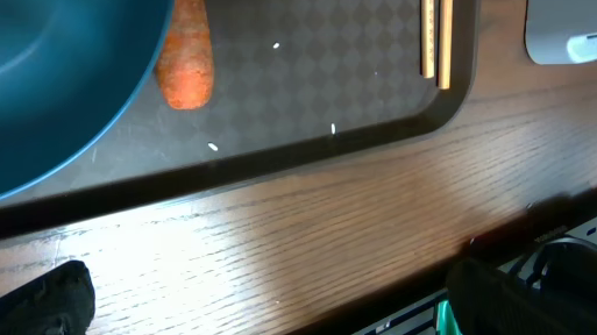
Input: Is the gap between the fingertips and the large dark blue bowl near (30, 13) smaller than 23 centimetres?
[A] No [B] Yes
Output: B
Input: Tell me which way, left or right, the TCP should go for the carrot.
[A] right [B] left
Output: B
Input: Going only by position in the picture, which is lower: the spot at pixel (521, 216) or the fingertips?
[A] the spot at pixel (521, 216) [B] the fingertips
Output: B
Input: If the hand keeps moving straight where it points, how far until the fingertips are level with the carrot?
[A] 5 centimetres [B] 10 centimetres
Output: B
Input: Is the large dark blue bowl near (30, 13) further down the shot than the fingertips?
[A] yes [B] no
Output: B
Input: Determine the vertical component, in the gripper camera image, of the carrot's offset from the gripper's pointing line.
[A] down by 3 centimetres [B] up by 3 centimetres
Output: B
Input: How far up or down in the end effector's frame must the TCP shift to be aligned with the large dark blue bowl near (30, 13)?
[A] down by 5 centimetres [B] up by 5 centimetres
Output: B
